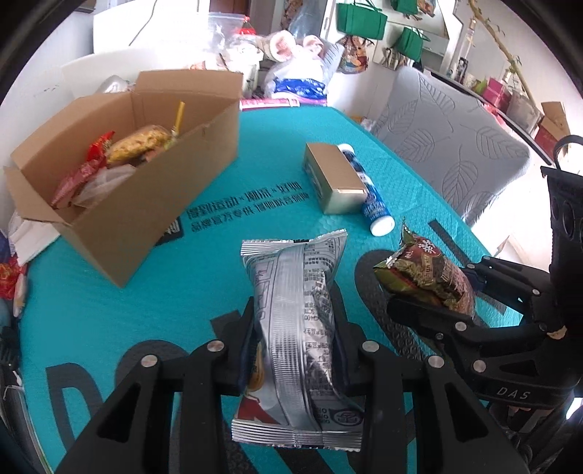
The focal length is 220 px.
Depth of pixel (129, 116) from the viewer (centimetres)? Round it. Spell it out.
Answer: twenty-seven centimetres
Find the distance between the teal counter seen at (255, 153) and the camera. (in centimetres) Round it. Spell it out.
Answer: thirty centimetres
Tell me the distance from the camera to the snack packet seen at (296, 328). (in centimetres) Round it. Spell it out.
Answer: eight centimetres
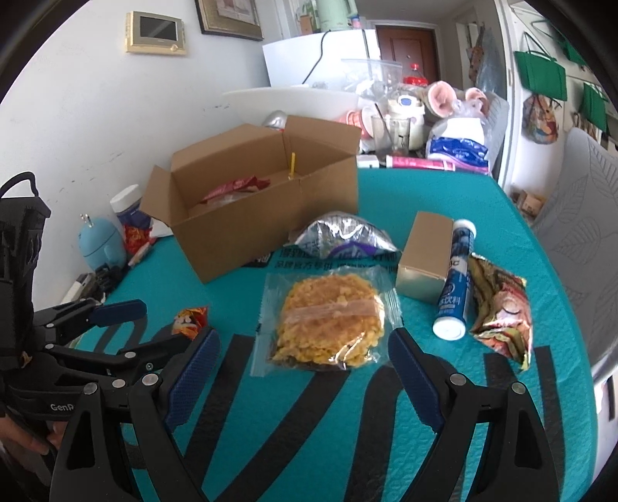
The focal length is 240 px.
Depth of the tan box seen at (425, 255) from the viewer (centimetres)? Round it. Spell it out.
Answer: nineteen centimetres
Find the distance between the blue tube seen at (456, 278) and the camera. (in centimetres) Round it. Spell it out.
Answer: eighteen centimetres
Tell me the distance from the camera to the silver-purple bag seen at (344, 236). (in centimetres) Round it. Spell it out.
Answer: twenty-four centimetres
